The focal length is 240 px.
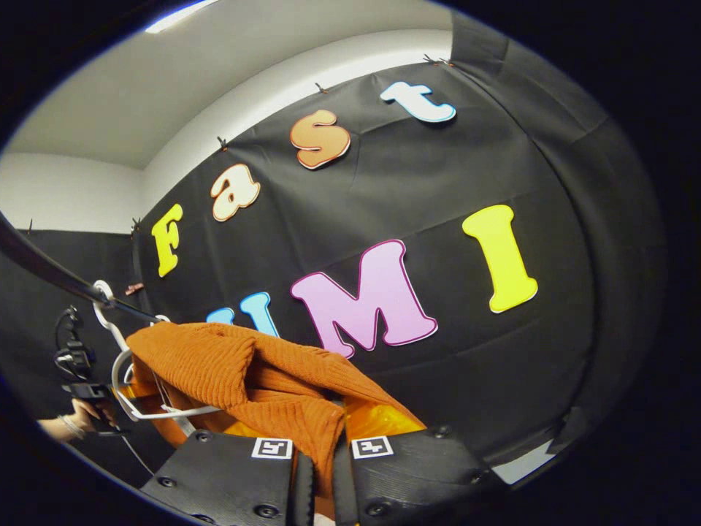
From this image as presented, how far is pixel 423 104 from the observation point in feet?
2.163

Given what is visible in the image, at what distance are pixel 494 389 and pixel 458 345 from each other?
0.791ft

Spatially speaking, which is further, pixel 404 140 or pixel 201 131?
pixel 201 131

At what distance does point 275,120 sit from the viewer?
0.814m

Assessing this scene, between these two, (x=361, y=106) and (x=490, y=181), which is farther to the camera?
(x=361, y=106)

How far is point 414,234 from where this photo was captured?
0.626 meters

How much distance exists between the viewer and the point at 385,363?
0.613 m

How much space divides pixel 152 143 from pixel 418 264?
2.647 meters

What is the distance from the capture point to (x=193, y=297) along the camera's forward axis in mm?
818

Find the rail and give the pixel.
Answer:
(40, 264)

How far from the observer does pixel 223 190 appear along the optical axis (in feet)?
2.741

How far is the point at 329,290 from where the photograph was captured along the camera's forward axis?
67.3cm

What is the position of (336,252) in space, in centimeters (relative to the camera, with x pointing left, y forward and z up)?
(4.1, 68.4, 3.5)

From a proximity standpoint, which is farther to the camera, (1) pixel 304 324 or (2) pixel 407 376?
(1) pixel 304 324

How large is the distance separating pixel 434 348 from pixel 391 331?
140mm

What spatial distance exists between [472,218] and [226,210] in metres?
0.873

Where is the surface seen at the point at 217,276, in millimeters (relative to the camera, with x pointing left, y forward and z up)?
(513, 796, -58)

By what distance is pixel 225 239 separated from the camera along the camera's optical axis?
0.802m
